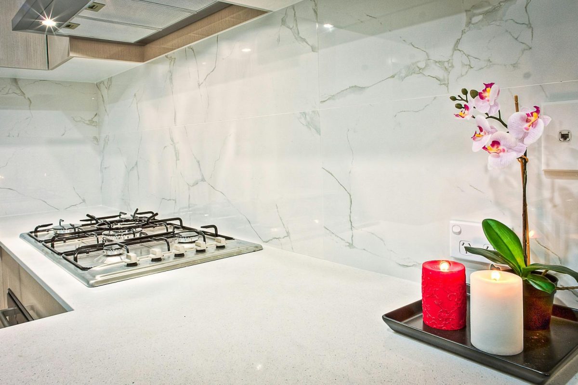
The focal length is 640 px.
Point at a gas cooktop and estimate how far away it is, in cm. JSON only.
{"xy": [131, 245], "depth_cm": 194.4}
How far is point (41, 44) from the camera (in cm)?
258.0
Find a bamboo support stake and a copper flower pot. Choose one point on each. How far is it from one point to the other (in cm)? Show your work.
Bamboo support stake: at (524, 198), depth ≈ 118.5 cm
Copper flower pot: at (537, 306), depth ≈ 112.8 cm
Gap in the image plane ≈ 18.8 cm
Depth gap = 118.5 - 112.8 = 5.7 cm
Distance = √(gap in the image plane² + depth gap²) = √(18.8² + 5.7²) = 19.6 cm
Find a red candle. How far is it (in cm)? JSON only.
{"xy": [444, 294], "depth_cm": 117.2}
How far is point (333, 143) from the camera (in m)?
1.659
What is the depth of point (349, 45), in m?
1.584
